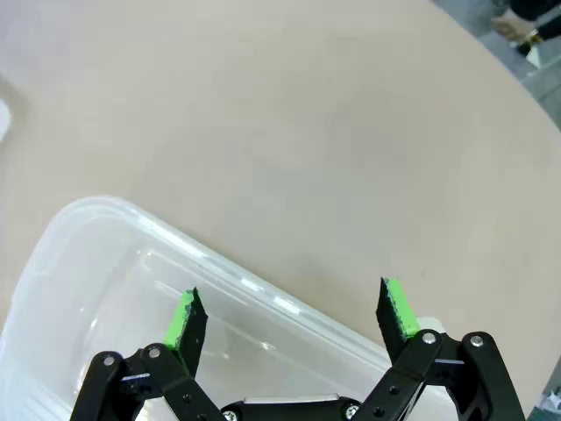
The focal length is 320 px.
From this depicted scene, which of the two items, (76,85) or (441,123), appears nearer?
(76,85)

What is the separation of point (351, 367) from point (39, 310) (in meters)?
0.279

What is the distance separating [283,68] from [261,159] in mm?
88

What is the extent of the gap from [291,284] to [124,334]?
143mm

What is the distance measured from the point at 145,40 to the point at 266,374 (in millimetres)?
316

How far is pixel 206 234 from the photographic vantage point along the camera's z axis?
24.0 cm

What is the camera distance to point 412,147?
271 millimetres

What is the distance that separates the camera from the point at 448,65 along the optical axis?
0.949ft

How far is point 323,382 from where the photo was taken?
0.789 feet

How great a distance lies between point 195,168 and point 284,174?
0.232 ft

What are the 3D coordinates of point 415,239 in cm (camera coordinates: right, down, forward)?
(11.8, 2.0, 26.3)

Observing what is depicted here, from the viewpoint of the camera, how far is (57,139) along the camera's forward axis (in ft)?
0.757

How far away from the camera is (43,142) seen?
228 mm

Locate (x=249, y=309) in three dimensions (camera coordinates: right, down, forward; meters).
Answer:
(-0.025, 0.072, 0.239)

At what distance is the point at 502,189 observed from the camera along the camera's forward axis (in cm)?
28.3

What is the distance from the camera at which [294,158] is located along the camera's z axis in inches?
10.05

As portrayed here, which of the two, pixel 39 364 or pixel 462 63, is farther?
pixel 462 63

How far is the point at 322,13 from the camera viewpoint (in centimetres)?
27.4

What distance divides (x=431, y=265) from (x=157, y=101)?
0.920 ft

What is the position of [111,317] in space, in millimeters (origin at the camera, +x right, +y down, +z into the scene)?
(-137, 81, 224)

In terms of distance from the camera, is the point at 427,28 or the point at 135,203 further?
the point at 427,28
